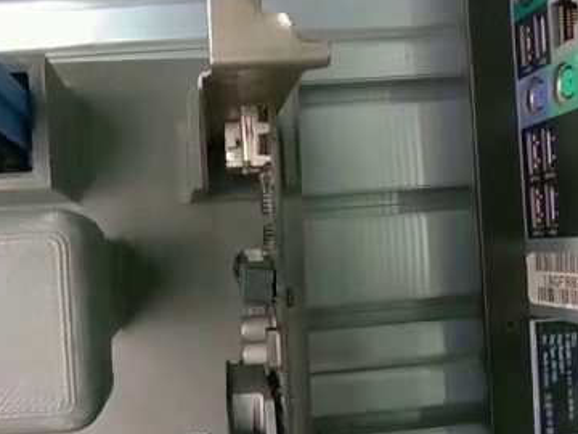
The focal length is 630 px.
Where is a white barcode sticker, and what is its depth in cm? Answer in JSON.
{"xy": [562, 277], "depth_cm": 19.2}
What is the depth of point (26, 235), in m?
0.08
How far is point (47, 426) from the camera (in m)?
0.08
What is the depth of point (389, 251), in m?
0.22
